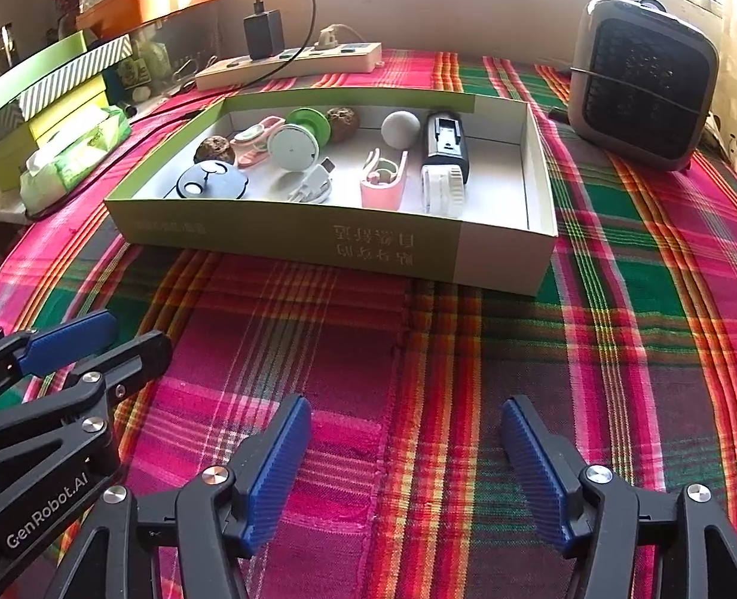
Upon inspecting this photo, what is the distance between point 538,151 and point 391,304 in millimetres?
112

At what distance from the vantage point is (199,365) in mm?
140

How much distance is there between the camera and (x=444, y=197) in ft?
0.537

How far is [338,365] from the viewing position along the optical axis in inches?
5.33

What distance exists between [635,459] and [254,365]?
0.149m

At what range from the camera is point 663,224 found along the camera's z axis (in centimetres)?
17.4

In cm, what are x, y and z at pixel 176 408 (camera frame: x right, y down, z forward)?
(-7.7, 4.2, 12.8)

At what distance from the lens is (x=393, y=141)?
22.3cm

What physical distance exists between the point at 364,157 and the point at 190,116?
0.798 ft

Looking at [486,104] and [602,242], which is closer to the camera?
[602,242]

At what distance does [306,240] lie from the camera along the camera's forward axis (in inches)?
6.12

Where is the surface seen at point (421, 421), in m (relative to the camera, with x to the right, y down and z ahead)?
(0.017, 0.041, 0.119)

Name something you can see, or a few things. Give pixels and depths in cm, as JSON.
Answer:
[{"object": "dark grille", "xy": [642, 85], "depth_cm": 17.6}]

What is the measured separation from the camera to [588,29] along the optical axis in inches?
7.05

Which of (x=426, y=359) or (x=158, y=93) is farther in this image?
(x=158, y=93)

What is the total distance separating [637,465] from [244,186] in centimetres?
24.0

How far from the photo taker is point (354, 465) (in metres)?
0.111

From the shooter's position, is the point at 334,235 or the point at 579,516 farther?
the point at 334,235
